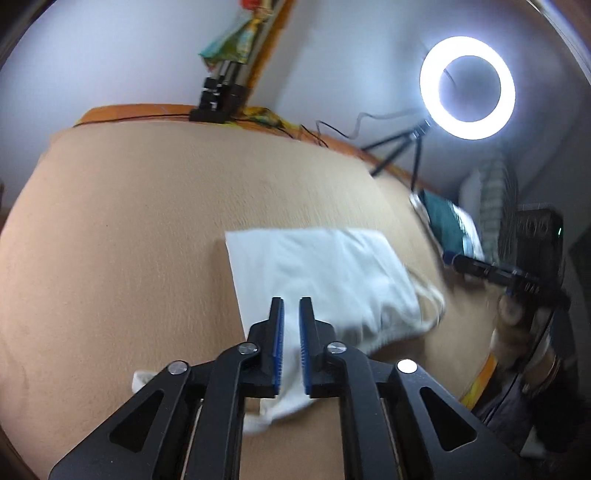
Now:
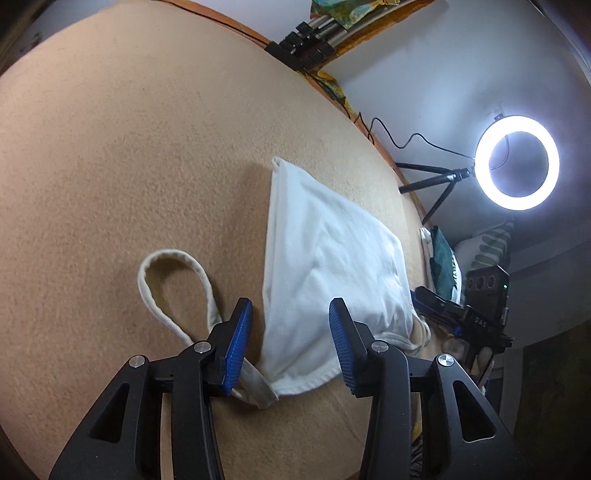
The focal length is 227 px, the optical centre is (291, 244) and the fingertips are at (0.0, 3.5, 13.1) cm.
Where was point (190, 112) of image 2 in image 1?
[146, 226]
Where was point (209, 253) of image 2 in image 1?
[200, 328]
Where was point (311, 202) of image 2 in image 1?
[262, 257]
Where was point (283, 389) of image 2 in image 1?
[279, 412]
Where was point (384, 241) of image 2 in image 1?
[357, 245]
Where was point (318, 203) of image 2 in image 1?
[271, 252]
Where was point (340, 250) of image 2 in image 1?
[306, 283]
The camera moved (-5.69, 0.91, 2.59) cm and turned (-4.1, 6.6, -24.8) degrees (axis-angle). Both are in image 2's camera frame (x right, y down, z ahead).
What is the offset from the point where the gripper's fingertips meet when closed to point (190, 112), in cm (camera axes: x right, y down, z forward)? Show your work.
Match in image 1: (146, 226)
Lens distortion: too large to triangulate
Estimated depth ≈ 13.2 cm
Right of the camera ≈ -7.3 cm
Down from the camera ≈ -9.5 cm
Offset = (right, down, depth) - fingertips = (-7.3, -9.5, 13.2) - (0.0, 3.5, 13.1) = (-7.3, -13.0, 0.1) cm
Is that point where the fingertips would close? no
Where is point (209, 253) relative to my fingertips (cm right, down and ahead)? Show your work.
Match in image 1: (200, 328)
Lens distortion: too large to triangulate
Estimated depth ≈ 11.6 cm
Right of the camera ≈ -4.4 cm
Down from the camera ≈ 0.5 cm
Offset = (right, down, depth) - fingertips = (-4.4, 0.5, 11.6) - (0.0, 3.5, 13.1) = (-4.4, -3.0, -1.5) cm
Is that point where the fingertips would close? no
